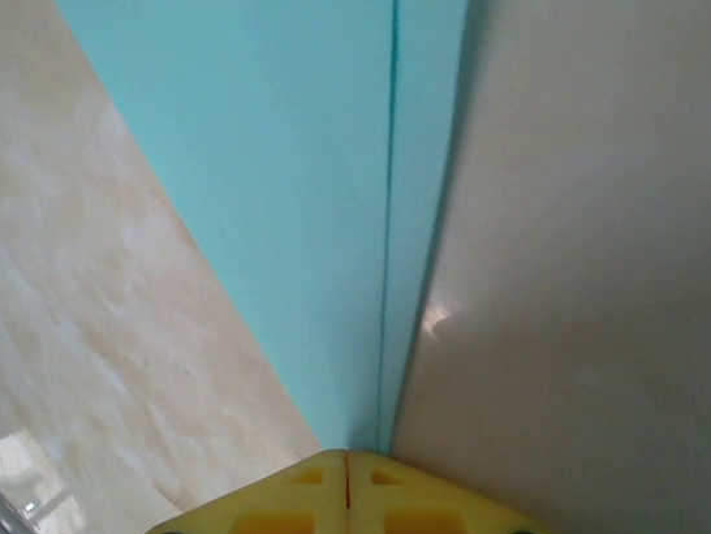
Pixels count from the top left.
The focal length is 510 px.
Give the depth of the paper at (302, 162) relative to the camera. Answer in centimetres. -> Seen from the camera, the paper at (302, 162) lies at a depth of 8.4 centimetres.
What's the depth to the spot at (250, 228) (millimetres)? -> In this image, the depth of the spot at (250, 228) is roughly 94 millimetres.
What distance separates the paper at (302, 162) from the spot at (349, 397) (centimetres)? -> The distance from the paper at (302, 162) to the spot at (349, 397) is 4.1 centimetres.
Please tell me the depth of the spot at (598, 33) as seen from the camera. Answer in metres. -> The z-distance from the camera to the spot at (598, 33) is 0.057 metres.
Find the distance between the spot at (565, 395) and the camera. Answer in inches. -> From the viewpoint of this photo, the spot at (565, 395) is 2.7 inches away.
